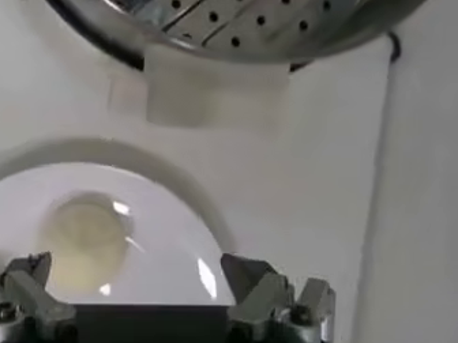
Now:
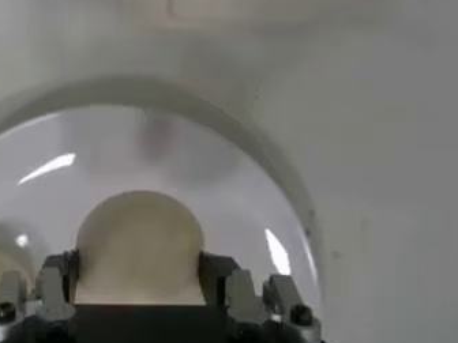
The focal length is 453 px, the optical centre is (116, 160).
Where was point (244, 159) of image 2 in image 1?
[183, 206]
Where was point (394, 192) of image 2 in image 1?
[291, 234]
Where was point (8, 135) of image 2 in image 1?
[4, 181]
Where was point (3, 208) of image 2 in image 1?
out of view
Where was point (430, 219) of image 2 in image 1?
[316, 255]
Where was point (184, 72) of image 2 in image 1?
[140, 138]
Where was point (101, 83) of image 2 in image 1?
[76, 143]
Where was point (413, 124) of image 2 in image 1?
[304, 183]
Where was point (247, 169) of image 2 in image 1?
[184, 213]
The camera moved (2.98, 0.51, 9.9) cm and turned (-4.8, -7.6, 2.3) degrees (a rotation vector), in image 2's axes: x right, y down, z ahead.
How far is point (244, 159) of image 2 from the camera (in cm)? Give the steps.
In image 1: (183, 206)
Lens distortion: small
Corrected for the turn = (183, 206) rotated by (4.8, 7.6, -2.3) degrees = (247, 165)
Parallax in y = 165 - 159 = 6 px, too small to triangulate
Depth by eye ≈ 32.7 cm
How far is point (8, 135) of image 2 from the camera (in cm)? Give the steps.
In image 1: (4, 181)
Lens distortion: small
Corrected for the turn = (4, 181) rotated by (4.8, 7.6, -2.3) degrees = (66, 146)
Parallax in x = 66 - 8 = 58 px
Pixels from centre = 66 - 116 = -50 px
Depth = (focal length · move right - pixels from centre · move ahead) / parallax = (453 · 2.98 - (-50) · 9.9) / 58 = (1349.94 - (-495)) / 58 = 1844.94 / 58 = 31.8 cm
